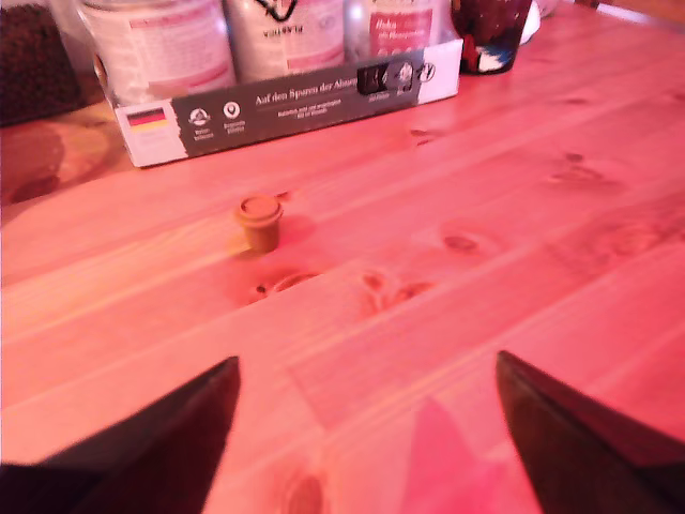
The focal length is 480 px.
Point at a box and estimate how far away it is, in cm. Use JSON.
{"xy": [194, 125], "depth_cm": 38.6}
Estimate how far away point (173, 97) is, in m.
0.37
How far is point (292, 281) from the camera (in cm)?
29.8
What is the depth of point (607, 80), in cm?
49.9
